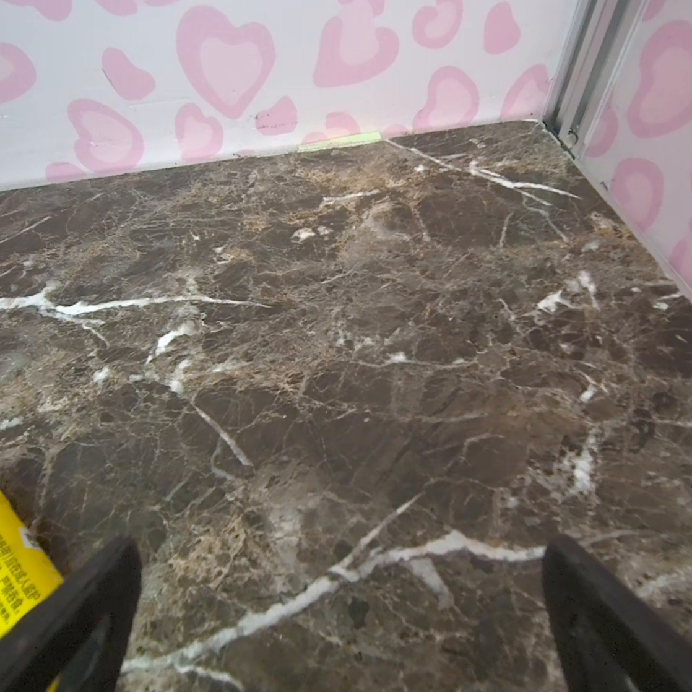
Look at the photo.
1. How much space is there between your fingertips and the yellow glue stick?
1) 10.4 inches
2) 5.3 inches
2) 5.3 inches
